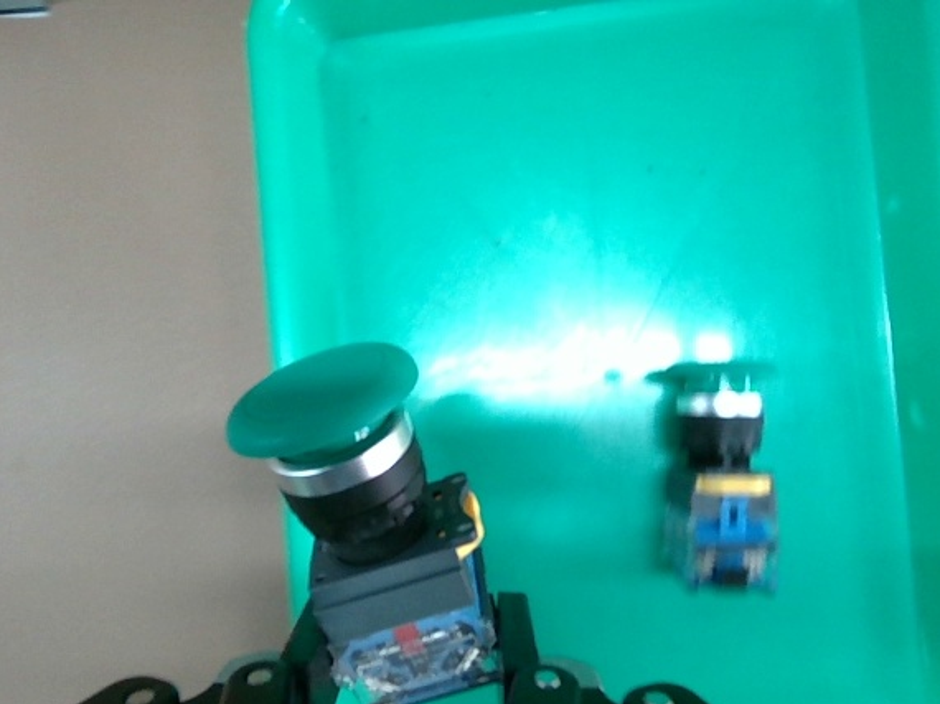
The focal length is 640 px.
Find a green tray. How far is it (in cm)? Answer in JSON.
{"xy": [563, 198], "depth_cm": 25.1}
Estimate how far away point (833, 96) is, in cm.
24.3
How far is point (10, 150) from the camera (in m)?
0.270
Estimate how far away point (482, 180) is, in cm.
25.3
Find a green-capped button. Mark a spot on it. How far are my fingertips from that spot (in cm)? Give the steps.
Where the fingertips would meet: pixel (423, 630), depth ≈ 16.4 cm
Green-capped button: pixel (320, 404), depth ≈ 12.1 cm
Ahead = object depth - fingertip depth = 12.1 - 16.4 = -4.3 cm
Right of the fingertips ≈ -1.7 cm
Down from the fingertips ≈ -5.9 cm
Straight-line distance = √(ahead² + right² + down²) = √((-4.3)² + (-1.7)² + (-5.9)²) = 7.5 cm
